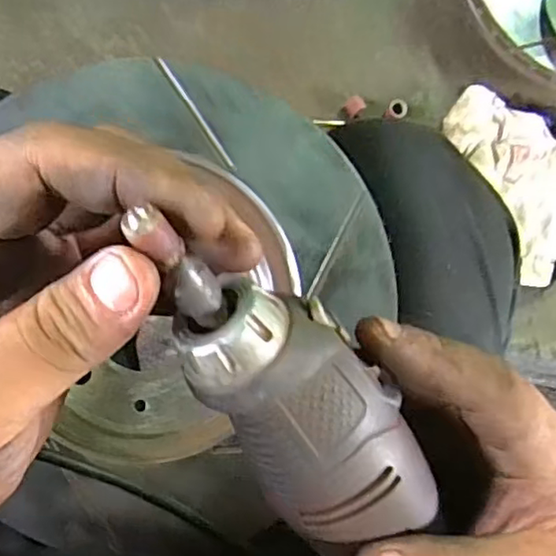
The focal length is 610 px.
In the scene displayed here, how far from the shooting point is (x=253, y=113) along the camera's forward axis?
1.136ft

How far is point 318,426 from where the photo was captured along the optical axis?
161 millimetres

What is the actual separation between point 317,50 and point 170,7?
0.138 m

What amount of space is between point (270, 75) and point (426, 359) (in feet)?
1.579

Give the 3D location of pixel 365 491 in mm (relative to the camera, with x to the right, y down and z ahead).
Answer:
(24, 61, 172)

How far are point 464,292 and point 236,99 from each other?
160 mm

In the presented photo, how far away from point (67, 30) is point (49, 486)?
433 millimetres

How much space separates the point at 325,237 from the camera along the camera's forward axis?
1.076 feet

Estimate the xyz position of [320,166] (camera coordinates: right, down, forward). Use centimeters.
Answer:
(1.8, -5.4, 34.2)

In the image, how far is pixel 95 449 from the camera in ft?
0.955

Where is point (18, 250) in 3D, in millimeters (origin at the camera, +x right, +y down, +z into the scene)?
(-63, -6, 142)

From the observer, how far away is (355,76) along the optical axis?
2.003 feet

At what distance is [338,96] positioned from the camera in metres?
0.604

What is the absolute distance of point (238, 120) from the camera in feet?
1.125

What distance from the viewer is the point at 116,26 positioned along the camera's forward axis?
57.4 centimetres

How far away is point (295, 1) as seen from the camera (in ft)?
1.999
